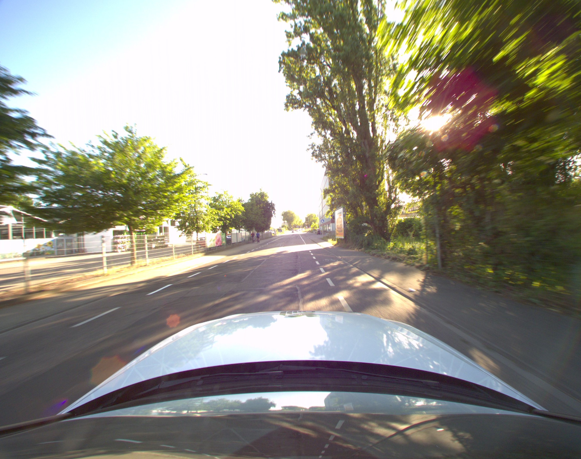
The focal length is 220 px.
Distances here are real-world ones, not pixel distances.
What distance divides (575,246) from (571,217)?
86 cm

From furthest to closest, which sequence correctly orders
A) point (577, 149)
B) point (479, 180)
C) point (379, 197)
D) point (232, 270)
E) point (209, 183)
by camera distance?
point (379, 197) > point (209, 183) > point (232, 270) > point (479, 180) > point (577, 149)

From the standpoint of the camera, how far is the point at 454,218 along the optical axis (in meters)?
5.86

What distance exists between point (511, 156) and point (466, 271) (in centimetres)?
299

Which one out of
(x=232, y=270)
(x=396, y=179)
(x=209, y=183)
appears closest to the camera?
(x=396, y=179)

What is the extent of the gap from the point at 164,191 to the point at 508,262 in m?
12.6

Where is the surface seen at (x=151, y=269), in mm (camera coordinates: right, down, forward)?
(-7541, 2117, 11427)

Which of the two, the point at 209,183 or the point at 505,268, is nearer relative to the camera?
the point at 505,268

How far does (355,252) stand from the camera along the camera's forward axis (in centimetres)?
1397

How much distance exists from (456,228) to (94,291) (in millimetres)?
11039

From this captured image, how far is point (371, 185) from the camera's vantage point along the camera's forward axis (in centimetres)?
1844

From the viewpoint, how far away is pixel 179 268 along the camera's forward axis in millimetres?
11422

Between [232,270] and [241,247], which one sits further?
[241,247]

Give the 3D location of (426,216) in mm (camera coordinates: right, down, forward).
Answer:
(4317, -377, 7104)

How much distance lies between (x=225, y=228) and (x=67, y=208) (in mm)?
15770

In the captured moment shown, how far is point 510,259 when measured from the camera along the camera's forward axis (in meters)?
4.49

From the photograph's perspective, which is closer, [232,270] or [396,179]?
[396,179]

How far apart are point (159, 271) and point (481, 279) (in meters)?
12.4

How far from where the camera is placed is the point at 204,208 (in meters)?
18.3

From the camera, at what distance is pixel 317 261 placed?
11026 millimetres

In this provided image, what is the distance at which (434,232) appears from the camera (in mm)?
6824

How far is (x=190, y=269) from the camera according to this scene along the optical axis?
11221 millimetres

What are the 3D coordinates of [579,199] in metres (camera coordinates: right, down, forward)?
(4.95, -0.50, 3.78)
